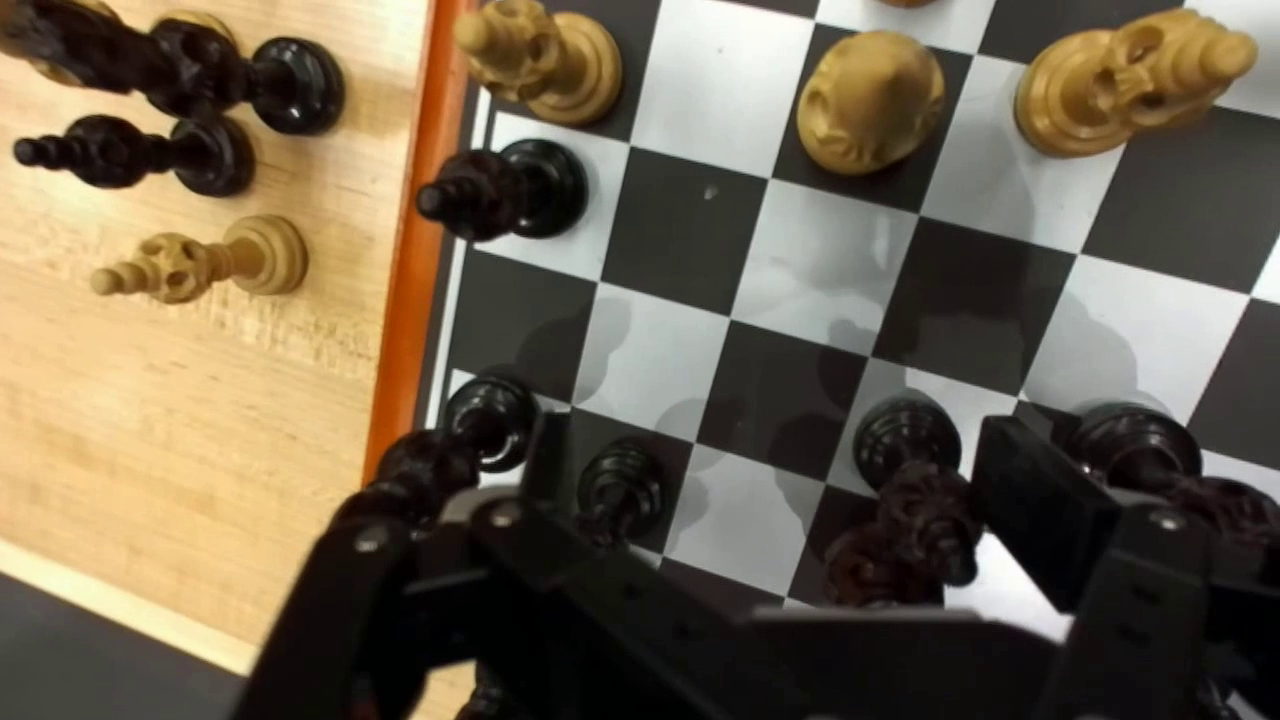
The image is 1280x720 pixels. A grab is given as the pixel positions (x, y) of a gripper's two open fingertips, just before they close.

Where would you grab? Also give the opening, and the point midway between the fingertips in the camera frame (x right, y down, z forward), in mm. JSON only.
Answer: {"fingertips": [[177, 194], [214, 333]], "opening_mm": 43, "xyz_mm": [-136, -29, 225]}

